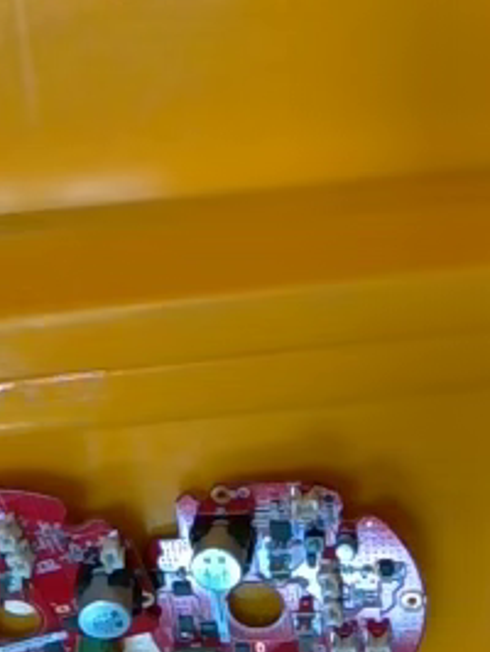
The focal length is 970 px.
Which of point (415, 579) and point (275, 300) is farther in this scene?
point (415, 579)

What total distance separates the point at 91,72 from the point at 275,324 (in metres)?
0.092

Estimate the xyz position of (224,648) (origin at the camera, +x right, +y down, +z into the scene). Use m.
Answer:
(-0.006, 0.105, 0.323)

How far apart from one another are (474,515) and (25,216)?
0.168 m

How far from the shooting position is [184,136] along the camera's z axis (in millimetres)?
262

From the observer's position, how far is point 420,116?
0.856ft

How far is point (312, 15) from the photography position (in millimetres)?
250

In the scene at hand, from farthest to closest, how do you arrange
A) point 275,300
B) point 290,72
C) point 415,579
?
point 415,579 → point 290,72 → point 275,300

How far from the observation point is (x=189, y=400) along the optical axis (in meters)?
0.223

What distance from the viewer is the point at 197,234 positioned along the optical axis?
9.73 inches

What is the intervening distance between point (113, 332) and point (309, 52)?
96 millimetres

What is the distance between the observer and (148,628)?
12.60 inches

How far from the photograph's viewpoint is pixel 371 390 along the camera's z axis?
222mm

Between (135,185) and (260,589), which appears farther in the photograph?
(260,589)

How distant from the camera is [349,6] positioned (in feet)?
0.818

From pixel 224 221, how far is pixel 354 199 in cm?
3.6

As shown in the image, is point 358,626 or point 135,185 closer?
point 135,185

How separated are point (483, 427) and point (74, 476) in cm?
12.7

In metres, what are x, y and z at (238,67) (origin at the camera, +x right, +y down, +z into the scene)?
(-0.002, -0.070, 0.255)

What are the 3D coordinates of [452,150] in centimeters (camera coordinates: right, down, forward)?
(5.8, -4.9, 26.5)

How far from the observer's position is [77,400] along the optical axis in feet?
0.730

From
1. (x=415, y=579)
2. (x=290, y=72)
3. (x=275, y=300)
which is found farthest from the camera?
(x=415, y=579)

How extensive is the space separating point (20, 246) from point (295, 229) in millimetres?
71
